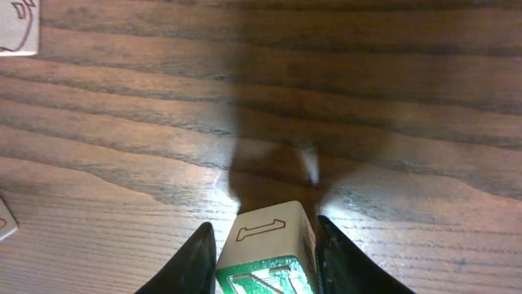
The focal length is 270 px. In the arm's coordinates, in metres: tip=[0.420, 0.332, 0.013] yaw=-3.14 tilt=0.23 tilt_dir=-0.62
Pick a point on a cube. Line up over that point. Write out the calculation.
Cube: pixel (267, 265)
Where the gripper would land: (257, 243)
Offset right in the picture ≈ 0.006 m
Offset up in the picture ≈ 0.002 m
Picture right, in the arm's axes = (cos(yaw), sin(yaw)) = (cos(-3.14), sin(-3.14)) = (-1.000, -0.002)
Picture up, in the arm's axes = (-sin(yaw), cos(yaw)) = (0.002, -1.000)
Move = offset right · picture right + offset up · picture up = 0.006 · (-1.000, -0.002) + 0.002 · (0.002, -1.000) = (-0.006, -0.002) m
New position = tip + move = (0.420, 0.332) + (-0.006, -0.002) = (0.414, 0.330) m
Length of the move = √((-0.006)² + (-0.002)²) = 0.006 m
Lined up already (within 0.02 m)? 0.006 < 0.02, so yes
